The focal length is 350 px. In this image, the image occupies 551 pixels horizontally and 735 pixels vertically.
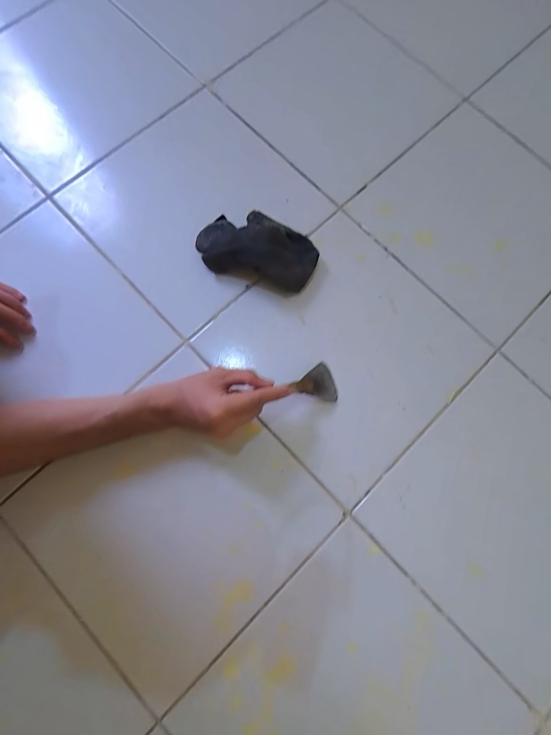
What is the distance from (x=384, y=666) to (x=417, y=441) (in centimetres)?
25.2

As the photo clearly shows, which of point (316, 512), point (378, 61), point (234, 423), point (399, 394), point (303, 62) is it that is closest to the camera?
point (234, 423)

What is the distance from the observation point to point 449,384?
45.6 centimetres

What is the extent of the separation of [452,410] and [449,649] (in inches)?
10.65

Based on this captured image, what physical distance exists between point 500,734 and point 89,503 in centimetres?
51.3

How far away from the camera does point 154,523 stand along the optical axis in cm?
40.3

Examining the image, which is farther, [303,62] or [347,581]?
[303,62]

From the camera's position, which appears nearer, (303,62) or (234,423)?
(234,423)

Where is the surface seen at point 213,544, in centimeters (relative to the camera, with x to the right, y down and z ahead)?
(-7.1, 20.3, 40.0)

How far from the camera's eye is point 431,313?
481 millimetres

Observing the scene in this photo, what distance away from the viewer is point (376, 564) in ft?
1.33

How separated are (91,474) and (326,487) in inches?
10.97

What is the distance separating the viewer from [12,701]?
379mm

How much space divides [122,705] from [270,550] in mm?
230

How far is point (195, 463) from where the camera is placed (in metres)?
0.42

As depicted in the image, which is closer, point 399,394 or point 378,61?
point 399,394

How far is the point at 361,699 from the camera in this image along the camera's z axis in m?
0.38

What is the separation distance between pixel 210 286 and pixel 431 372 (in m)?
0.37

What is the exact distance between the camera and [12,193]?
511 millimetres

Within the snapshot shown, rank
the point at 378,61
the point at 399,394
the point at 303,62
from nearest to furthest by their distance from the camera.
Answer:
the point at 399,394, the point at 378,61, the point at 303,62

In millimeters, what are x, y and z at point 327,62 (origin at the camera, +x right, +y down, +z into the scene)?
(97, -571, 650)

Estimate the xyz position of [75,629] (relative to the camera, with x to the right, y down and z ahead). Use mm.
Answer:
(-223, 291, 387)

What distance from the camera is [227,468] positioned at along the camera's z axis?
42.2 centimetres
